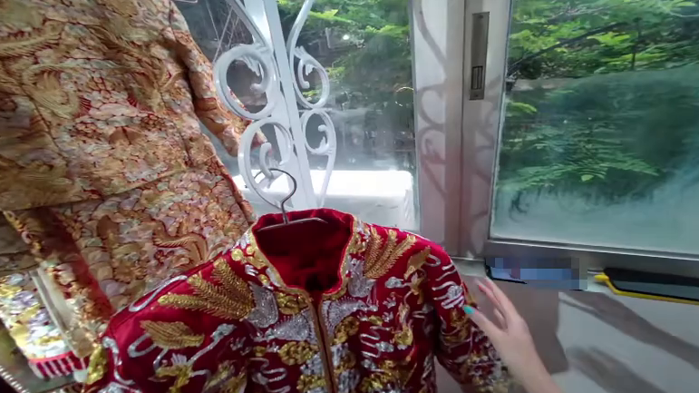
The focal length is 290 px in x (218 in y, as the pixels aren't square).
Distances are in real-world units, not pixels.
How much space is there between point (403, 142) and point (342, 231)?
0.35m

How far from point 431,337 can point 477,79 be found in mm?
576

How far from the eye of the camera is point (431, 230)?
0.75 m

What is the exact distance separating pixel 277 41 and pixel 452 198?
53.5 centimetres

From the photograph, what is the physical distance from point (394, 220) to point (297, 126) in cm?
78.1

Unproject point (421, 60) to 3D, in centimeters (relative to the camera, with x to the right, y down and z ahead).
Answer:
(13.3, -33.6, 50.6)

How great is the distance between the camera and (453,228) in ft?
2.38

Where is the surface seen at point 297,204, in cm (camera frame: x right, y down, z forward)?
(-7.5, 1.3, 41.8)

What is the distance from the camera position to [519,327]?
1.455ft

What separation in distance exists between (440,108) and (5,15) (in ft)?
2.09

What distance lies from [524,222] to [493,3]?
22.47 inches

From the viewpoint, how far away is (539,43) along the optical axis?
200.4 centimetres

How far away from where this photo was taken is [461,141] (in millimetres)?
580

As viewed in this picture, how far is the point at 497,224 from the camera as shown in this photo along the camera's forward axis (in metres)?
0.71

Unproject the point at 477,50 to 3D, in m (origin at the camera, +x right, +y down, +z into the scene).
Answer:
(0.222, -0.337, 0.473)

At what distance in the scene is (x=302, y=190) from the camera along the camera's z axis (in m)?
0.40

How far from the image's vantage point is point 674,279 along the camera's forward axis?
0.70 meters

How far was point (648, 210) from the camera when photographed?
61.0 cm
